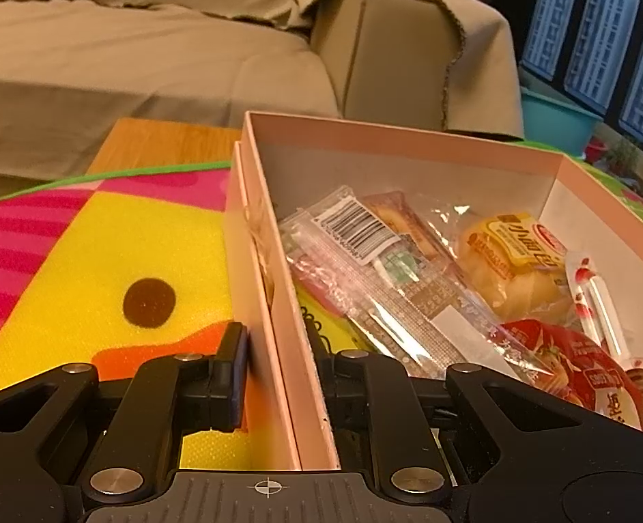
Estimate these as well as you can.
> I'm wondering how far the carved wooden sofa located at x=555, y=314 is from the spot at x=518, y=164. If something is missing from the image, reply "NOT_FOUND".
NOT_FOUND
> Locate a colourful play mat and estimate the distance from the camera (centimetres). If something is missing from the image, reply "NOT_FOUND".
x=143, y=250, 23.1 cm
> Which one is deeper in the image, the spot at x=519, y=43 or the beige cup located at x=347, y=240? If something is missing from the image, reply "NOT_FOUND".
NOT_FOUND
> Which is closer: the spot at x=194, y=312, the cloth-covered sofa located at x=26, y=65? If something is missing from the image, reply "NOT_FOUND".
the spot at x=194, y=312
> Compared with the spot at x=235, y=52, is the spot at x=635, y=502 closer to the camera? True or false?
true
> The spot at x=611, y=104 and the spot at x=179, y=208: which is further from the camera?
the spot at x=611, y=104
